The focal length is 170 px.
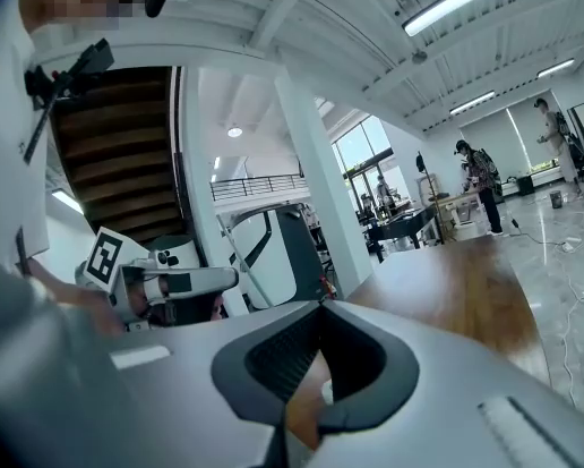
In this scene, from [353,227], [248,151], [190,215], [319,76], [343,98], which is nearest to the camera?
[353,227]

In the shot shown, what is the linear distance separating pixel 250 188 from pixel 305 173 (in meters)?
6.143

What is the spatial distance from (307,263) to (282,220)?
44.5cm

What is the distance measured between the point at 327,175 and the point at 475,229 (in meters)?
2.225

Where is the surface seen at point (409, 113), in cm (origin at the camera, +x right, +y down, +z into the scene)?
(267.6, -282.3, 283.7)

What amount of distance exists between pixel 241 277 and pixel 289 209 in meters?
0.872

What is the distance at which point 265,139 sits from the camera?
6963 millimetres

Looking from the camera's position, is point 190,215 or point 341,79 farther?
point 190,215

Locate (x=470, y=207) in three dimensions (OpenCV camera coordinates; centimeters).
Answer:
(498.2, -62.9, 321.8)

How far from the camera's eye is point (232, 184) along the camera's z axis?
6.949 m

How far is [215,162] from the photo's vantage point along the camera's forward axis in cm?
667.0

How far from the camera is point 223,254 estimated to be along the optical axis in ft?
3.364

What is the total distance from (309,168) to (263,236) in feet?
2.235

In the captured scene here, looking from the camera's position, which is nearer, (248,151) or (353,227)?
(353,227)

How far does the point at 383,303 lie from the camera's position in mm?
518

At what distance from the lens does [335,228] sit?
4.183ft

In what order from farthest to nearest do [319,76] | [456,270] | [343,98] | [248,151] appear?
[248,151], [343,98], [319,76], [456,270]

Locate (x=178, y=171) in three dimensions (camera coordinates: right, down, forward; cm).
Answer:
(-174.5, -88.9, 230.6)

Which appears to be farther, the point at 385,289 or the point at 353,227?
the point at 353,227

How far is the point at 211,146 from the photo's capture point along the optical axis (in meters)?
5.829

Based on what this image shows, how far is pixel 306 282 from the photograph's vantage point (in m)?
1.488

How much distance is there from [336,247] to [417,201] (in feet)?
17.097

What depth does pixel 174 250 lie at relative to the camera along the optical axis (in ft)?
4.796
